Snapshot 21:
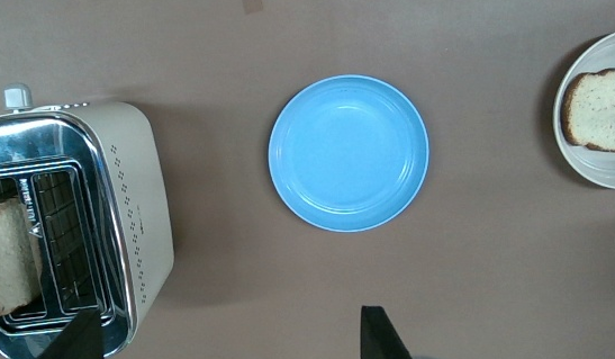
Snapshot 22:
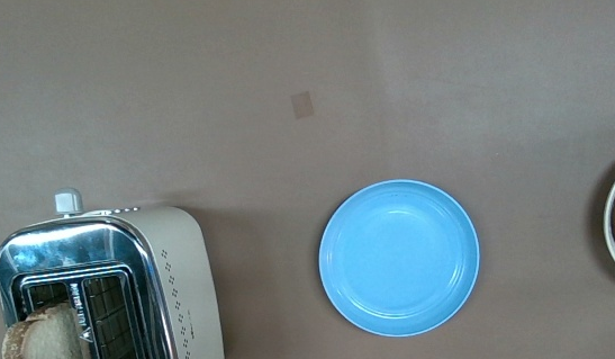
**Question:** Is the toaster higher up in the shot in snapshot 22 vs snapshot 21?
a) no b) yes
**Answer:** a)

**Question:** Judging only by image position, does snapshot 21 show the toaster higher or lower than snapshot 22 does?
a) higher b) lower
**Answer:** a)

